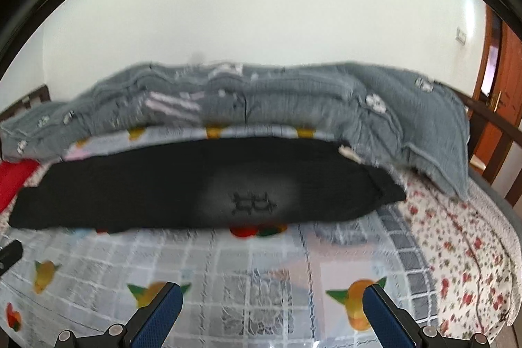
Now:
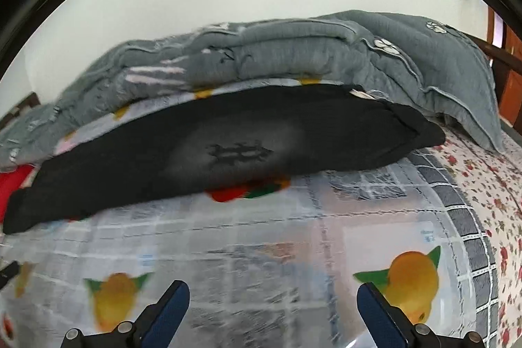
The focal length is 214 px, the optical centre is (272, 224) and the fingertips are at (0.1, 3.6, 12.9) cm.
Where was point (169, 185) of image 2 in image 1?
[198, 219]
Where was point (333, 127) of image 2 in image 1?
[321, 188]
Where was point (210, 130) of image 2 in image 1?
[230, 178]
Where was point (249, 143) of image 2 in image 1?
[260, 196]
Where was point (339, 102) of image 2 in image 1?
[328, 164]
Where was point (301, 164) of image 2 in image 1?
[295, 216]
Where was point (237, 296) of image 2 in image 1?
[253, 300]
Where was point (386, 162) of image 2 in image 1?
[357, 216]
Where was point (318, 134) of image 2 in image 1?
[309, 193]
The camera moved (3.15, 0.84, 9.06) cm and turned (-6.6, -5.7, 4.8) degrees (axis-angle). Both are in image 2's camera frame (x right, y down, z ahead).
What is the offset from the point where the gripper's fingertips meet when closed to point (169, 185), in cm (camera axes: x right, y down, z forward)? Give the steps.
Match in image 1: (198, 219)
Lens distortion: too large to triangulate
Depth ≈ 19.2 cm
Right of the camera ≈ -10.2 cm
Down from the camera ≈ -3.8 cm
From the fingertips = (right, down, depth) − fingertips = (-10.2, -3.8, 19.2) − (0.1, 3.6, 12.9) = (-10.3, -7.4, 6.3) cm
Between the fingers? no
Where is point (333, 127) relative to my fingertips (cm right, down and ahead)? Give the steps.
Match in image 1: (321, 188)
Lens distortion: too large to triangulate
Depth ≈ 21.6 cm
Right of the camera ≈ 6.9 cm
Down from the camera ≈ -10.9 cm
From the fingertips = (right, down, depth) − fingertips = (6.9, -10.9, 21.6) − (0.1, 3.6, 12.9) = (6.8, -14.5, 8.7) cm
Between the fingers? no
